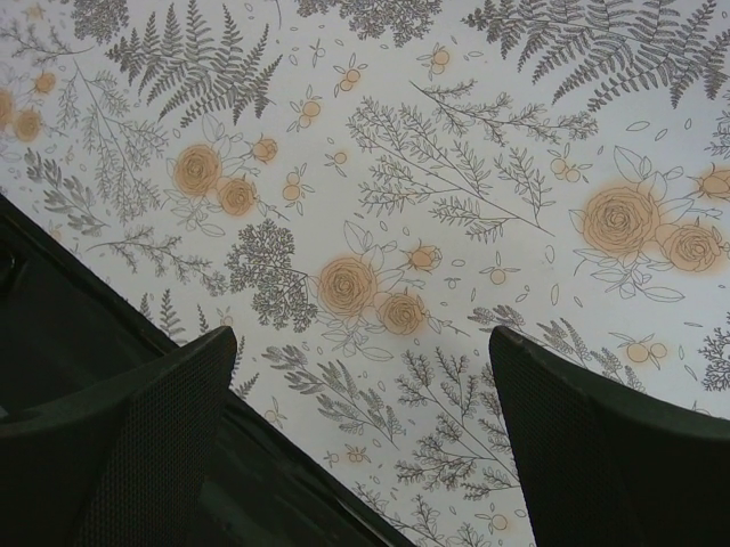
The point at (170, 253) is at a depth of 33.6 centimeters.
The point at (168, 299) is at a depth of 33.3 centimeters.
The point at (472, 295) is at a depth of 28.0 centimeters.
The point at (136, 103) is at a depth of 35.3 centimeters.
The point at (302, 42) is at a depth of 32.0 centimeters.
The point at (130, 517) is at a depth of 8.4 centimeters.
